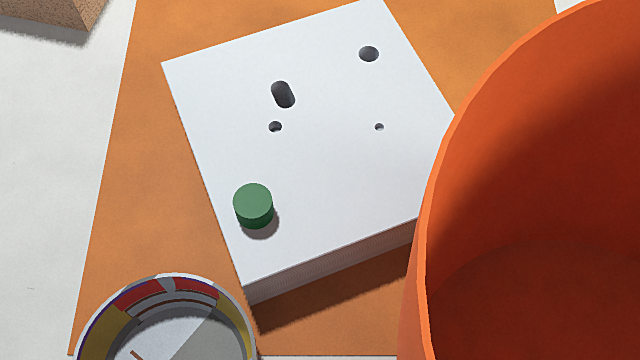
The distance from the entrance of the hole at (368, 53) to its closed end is 13 mm.
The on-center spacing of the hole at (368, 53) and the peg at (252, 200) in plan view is 111 mm.
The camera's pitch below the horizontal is 62°.
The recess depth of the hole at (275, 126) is 6 mm.
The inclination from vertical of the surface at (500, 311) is 90°.
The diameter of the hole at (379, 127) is 5 mm.
